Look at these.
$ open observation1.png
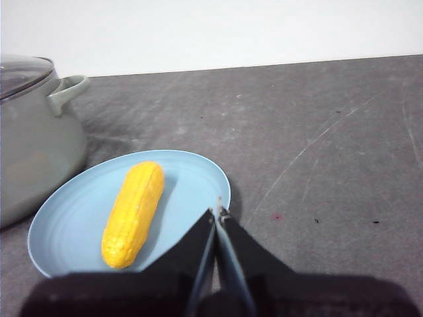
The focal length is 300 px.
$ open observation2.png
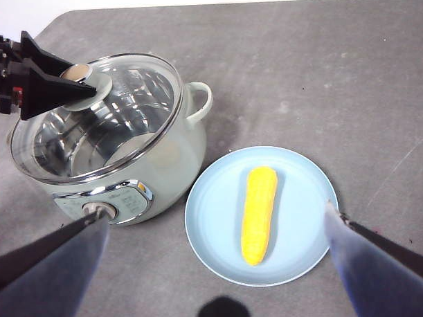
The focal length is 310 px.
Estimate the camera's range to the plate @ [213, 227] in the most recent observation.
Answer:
roughly 16.9 inches
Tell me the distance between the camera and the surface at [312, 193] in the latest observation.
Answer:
roughly 16.7 inches
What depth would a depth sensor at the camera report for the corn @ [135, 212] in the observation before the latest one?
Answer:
roughly 10.9 inches
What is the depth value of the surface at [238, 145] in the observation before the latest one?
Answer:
roughly 16.9 inches
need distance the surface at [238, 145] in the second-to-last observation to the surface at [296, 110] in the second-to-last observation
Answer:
roughly 5.5 inches
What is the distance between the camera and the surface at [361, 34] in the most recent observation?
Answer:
roughly 23.4 inches
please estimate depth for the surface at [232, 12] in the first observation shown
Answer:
roughly 26.9 inches
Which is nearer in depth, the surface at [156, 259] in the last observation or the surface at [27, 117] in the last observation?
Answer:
the surface at [27, 117] in the last observation
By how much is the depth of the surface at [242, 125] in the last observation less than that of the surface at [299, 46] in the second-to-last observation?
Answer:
6.7 inches
